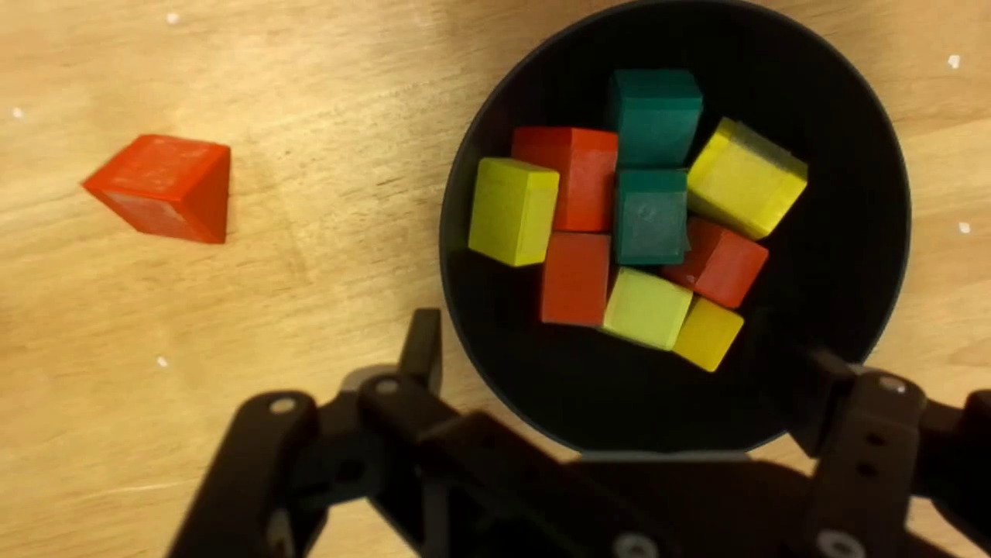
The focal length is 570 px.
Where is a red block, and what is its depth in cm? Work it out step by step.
Position in the image: (569, 149)
Endpoints: (559, 230), (566, 128)
Size in the image = √((566 - 559)² + (230 - 128)²) = 102 px
Actual size ≈ 3.9 cm
Distance from the camera = focal length · actual size / size in the image = 570 · 3.9 / 102 = 21.8 cm
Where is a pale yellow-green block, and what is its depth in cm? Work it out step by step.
Position in the image: (514, 183)
Endpoints: (503, 262), (521, 162)
Size in the image = √((521 - 503)² + (262 - 162)²) = 102 px
Actual size ≈ 3.9 cm
Distance from the camera = focal length · actual size / size in the image = 570 · 3.9 / 102 = 21.8 cm
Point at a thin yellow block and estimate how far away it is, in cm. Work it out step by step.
Position in the image: (710, 328)
Endpoints: (693, 363), (721, 307)
Size in the image = √((721 - 693)² + (363 - 307)²) = 63 px
Actual size ≈ 2.7 cm
Distance from the camera = focal length · actual size / size in the image = 570 · 2.7 / 63 = 24.4 cm
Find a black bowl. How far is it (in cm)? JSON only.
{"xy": [607, 394], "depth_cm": 26.2}
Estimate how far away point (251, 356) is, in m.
0.280
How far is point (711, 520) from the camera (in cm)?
8.3
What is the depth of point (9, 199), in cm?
26.5
